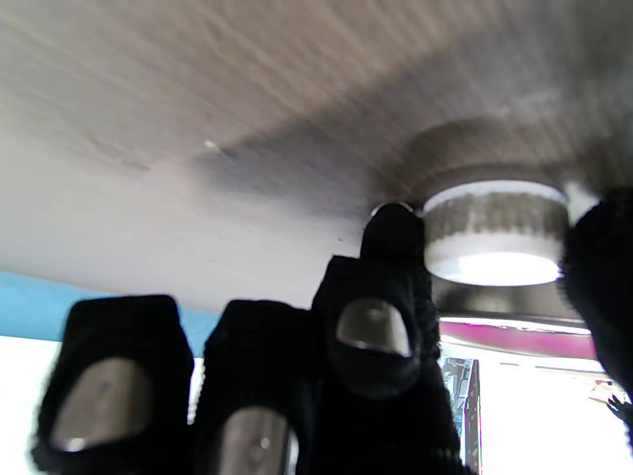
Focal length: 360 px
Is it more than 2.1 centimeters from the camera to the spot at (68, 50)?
Yes.
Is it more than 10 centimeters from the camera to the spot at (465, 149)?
No.
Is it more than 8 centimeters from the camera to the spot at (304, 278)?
Yes.
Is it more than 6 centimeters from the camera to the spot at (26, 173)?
Yes.
